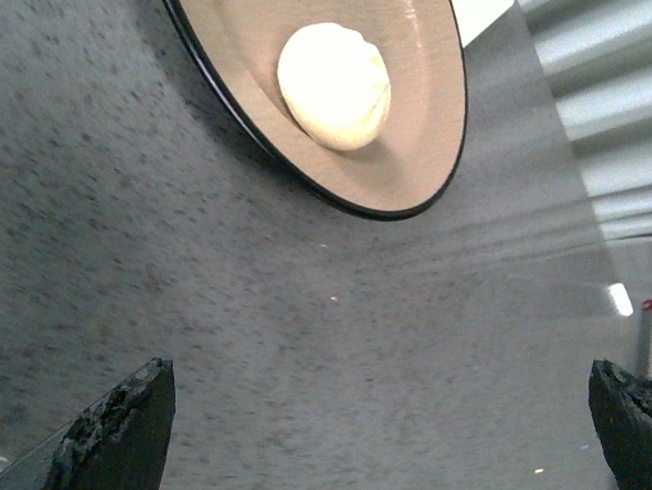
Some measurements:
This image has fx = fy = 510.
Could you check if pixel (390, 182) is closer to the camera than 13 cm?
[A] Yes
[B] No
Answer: B
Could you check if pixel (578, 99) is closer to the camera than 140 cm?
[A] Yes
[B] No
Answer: A
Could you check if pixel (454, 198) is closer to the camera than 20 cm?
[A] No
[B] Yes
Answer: A
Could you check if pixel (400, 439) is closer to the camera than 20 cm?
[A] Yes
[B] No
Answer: B
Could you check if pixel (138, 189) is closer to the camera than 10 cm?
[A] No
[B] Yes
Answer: A
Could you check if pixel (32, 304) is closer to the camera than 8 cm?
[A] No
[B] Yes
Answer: A
